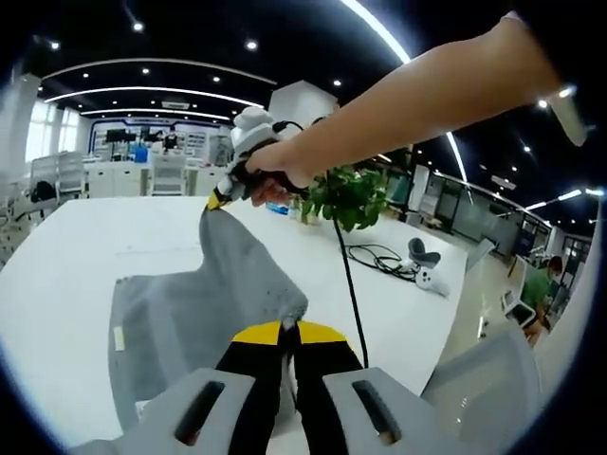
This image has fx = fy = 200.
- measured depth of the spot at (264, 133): 28.2 centimetres
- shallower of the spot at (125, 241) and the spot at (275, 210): The spot at (125, 241)
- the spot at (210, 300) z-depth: 31.5 centimetres
